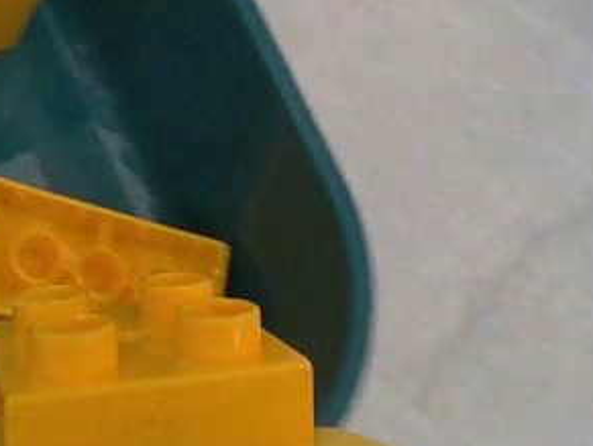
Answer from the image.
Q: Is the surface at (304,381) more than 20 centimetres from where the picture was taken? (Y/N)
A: N.
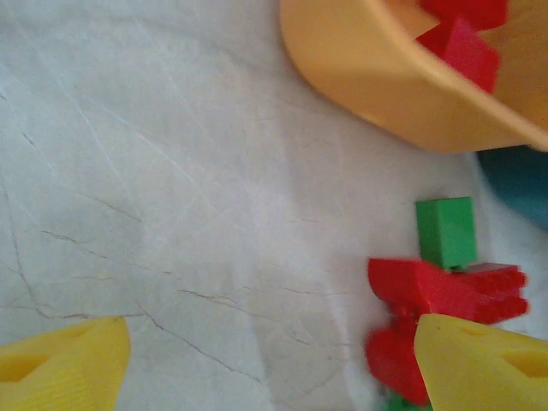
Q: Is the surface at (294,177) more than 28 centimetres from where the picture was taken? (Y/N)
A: N.
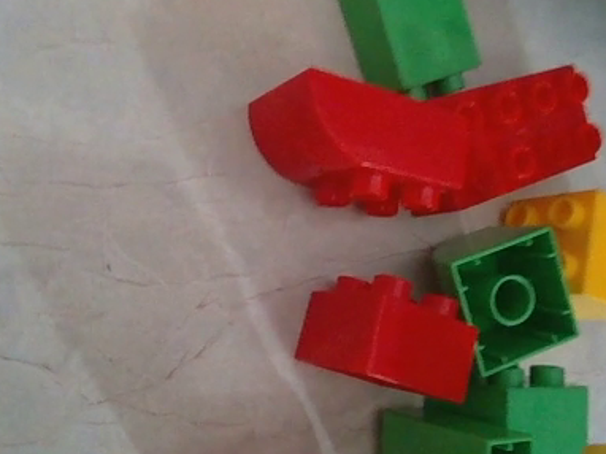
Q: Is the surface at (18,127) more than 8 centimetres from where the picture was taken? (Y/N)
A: Y.
